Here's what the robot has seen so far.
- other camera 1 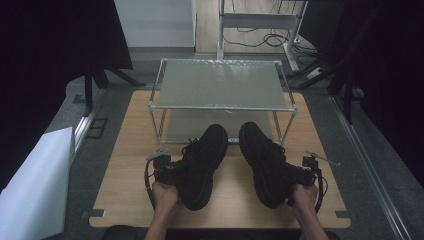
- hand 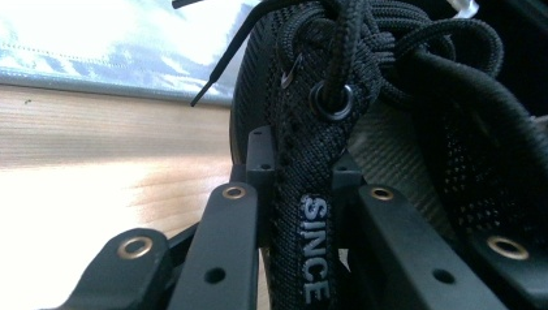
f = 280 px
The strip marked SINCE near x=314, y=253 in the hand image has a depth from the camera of 7.1 centimeters.
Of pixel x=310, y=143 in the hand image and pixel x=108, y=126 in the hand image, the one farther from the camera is pixel x=108, y=126 in the hand image.
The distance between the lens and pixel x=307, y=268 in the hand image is 6.9 centimeters.
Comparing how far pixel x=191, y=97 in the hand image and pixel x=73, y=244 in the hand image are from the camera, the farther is pixel x=191, y=97 in the hand image.
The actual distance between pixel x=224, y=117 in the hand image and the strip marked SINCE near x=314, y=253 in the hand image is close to 19.9 centimeters.
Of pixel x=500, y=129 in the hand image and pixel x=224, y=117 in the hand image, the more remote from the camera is pixel x=224, y=117 in the hand image.
